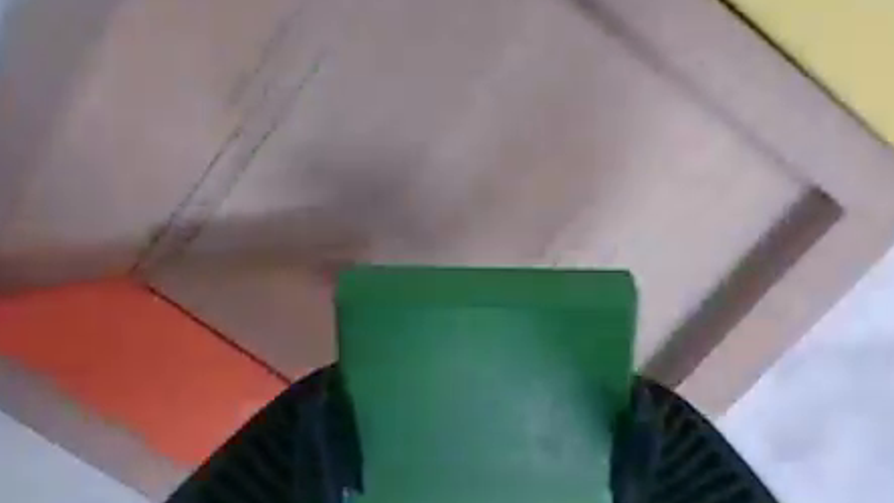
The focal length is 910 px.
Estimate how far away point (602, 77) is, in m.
0.133
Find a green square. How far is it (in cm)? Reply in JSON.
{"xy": [489, 376], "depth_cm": 11.9}
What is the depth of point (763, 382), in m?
0.156
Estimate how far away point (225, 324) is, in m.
0.150
